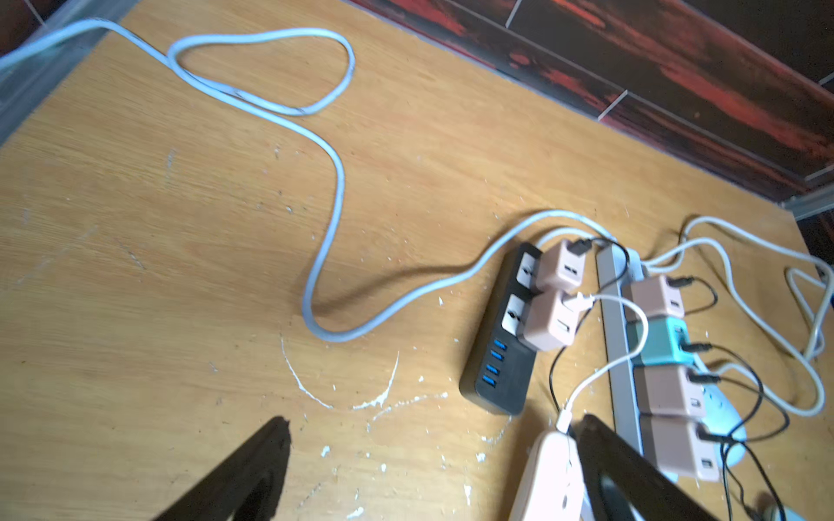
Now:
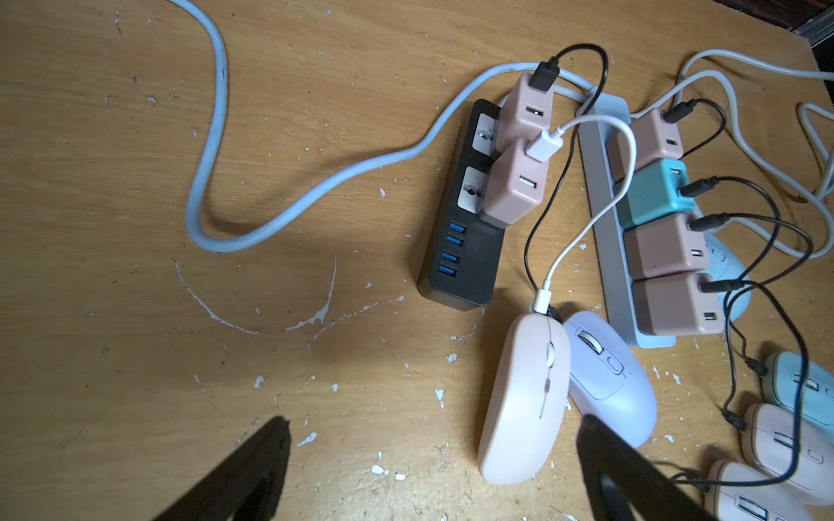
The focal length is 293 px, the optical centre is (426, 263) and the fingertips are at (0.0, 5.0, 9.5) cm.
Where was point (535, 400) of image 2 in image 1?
[553, 512]
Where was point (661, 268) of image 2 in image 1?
[665, 409]
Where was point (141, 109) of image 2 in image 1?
[280, 215]
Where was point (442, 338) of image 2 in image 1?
[474, 437]
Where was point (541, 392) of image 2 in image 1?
[559, 507]
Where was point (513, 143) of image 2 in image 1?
[553, 290]
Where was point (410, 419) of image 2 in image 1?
[440, 510]
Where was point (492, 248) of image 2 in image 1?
[526, 366]
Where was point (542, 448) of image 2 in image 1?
out of view
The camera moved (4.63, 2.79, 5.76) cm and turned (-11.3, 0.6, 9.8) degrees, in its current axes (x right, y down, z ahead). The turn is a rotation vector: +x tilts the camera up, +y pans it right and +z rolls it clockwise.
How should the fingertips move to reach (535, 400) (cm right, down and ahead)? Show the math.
In image 1: (553, 512)
Lens distortion: small
Without the rotation = (553, 512) rotated by (11.3, -0.6, -9.8) degrees = (565, 405)
Parallax in x = 565 - 535 = 30 px
Pixels from centre = 565 - 426 = 139 px
Depth = (focal length * move right - pixels from centre * move ahead) / parallax = (293 * 4.63 - 139 * 5.76) / 30 = (1356.59 - 800.64) / 30 = 555.95 / 30 = 18.5 cm
Right of the camera ≈ 6.8 cm
Down from the camera ≈ 8.1 cm
From the fingertips = (right, down, depth) - fingertips = (6.8, 8.1, 18.5) - (0.0, 5.0, 9.5) = (6.8, 3.1, 9.0) cm
Between the fingers? no
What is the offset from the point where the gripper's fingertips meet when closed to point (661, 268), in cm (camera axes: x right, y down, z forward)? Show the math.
In image 1: (665, 409)
Lens distortion: small, but non-square pixels can throw off triangulation
Estimated depth ≈ 21.8 cm
Right of the camera = (x - centre x) * depth / focal length = (661 - 426) * 21.8 / 293 = 17.5 cm
Down from the camera = (y - centre y) * depth / focal length = (268 - 263) * 21.8 / 293 = 0.4 cm
From the fingertips = (right, down, depth) - fingertips = (17.5, 0.4, 21.8) - (0.0, 5.0, 9.5) = (17.5, -4.6, 12.3) cm
Between the fingers? no
